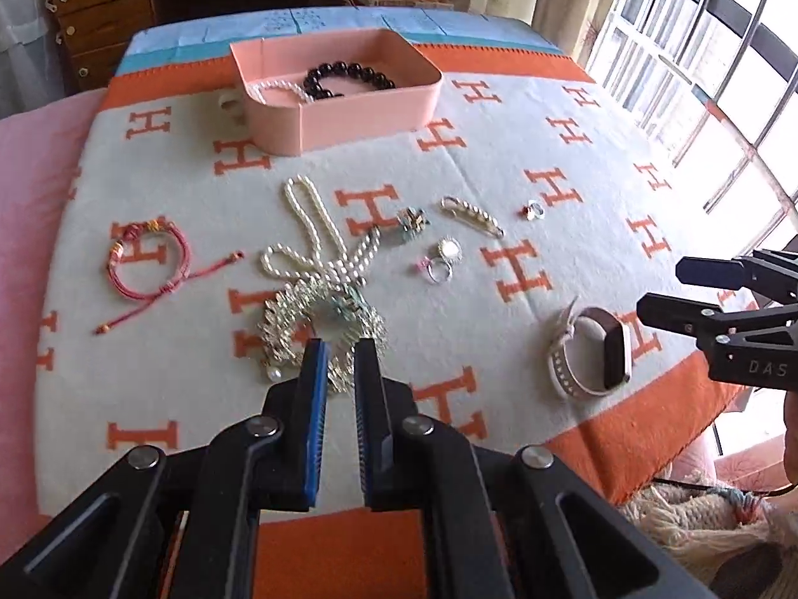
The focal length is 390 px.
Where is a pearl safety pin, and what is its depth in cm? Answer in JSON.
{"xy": [459, 208], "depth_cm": 29.0}
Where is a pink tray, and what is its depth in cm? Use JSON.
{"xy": [286, 125], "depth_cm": 29.0}
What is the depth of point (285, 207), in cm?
28.3
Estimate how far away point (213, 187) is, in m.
0.291
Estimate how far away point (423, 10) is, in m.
0.552
